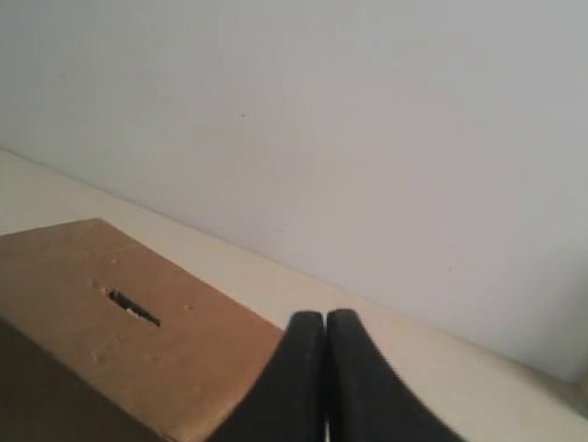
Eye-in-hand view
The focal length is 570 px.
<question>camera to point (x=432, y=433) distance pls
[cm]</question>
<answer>7.4 centimeters</answer>
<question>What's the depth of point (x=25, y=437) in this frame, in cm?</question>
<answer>30.9 centimeters</answer>
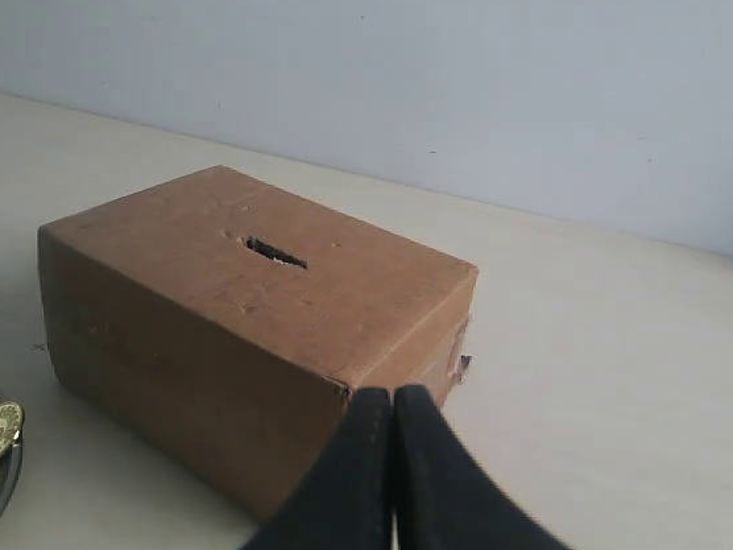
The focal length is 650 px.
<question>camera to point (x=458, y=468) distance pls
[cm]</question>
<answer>8.7 centimeters</answer>
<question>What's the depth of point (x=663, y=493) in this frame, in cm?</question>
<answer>37.6 centimeters</answer>
